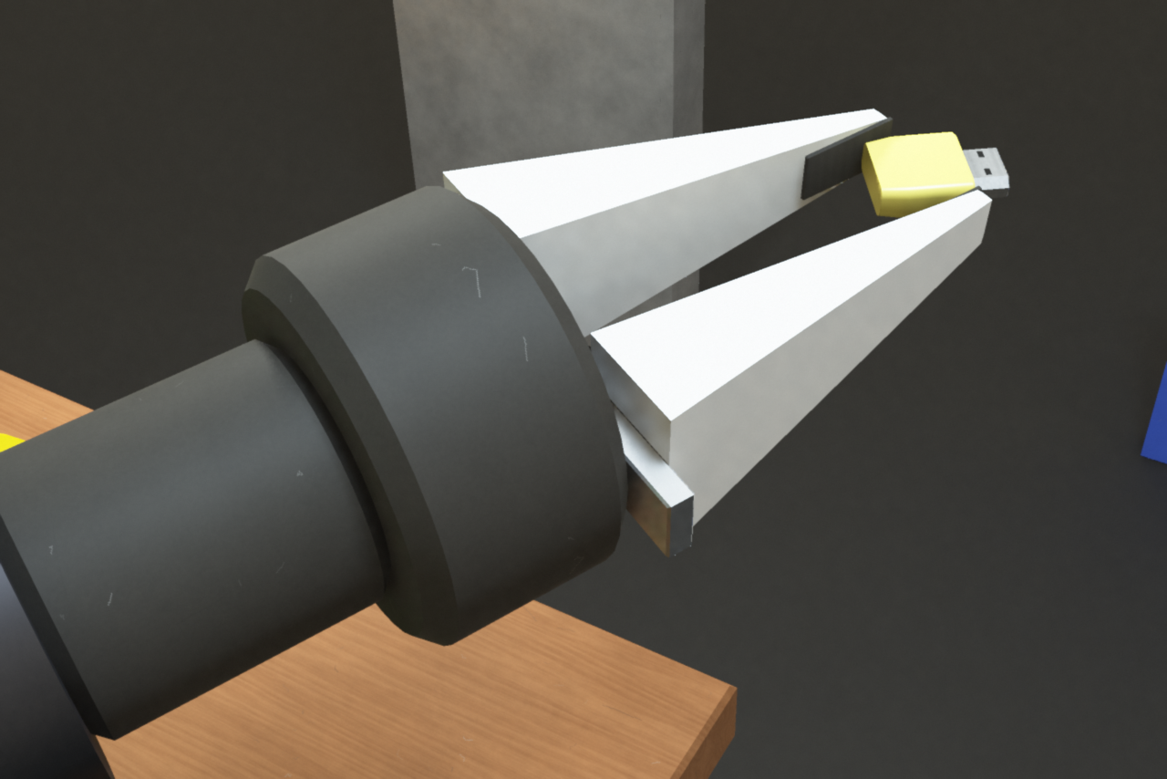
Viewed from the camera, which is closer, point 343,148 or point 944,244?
point 944,244

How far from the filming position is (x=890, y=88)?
2.133 meters

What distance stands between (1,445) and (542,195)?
1.081ft

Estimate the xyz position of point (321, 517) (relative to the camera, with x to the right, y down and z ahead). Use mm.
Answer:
(-45, 22, 257)

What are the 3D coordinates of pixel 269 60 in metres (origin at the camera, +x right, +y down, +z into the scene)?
(-0.477, -0.499, 2.262)

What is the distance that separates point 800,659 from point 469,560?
1.124 meters

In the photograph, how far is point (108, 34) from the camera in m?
2.348

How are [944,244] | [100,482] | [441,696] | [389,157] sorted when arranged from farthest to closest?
[389,157] → [441,696] → [944,244] → [100,482]

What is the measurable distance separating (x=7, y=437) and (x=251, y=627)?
1.121 feet

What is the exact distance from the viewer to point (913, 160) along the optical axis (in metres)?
0.334

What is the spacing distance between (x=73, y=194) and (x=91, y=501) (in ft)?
6.105

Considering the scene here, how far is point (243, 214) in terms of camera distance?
1935 millimetres

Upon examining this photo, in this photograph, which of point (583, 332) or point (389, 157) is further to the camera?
point (389, 157)

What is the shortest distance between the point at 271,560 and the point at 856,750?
108.6 centimetres

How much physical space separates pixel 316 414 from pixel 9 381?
431mm

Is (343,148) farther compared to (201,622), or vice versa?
(343,148)

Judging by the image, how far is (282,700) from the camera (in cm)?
50.4

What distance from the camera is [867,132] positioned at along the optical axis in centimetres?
33.9

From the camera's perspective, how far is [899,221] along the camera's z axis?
313 millimetres

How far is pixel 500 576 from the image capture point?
26.5 cm

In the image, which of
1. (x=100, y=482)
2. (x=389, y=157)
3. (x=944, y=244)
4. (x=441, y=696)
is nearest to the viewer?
(x=100, y=482)

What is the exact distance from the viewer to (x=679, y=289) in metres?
1.595

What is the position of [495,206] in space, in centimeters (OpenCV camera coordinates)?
(-1.8, -3.7, 30.4)
